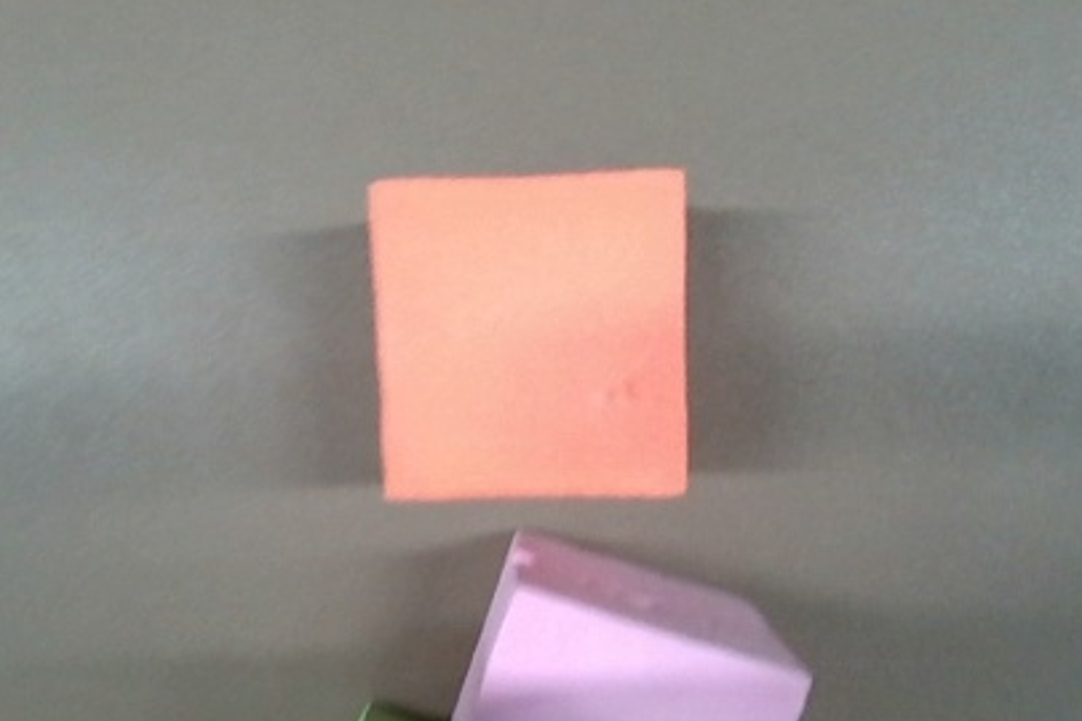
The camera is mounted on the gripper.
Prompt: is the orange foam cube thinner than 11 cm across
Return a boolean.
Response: true

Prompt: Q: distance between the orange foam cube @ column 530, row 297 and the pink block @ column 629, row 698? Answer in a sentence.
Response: They're about 8.2 cm apart.

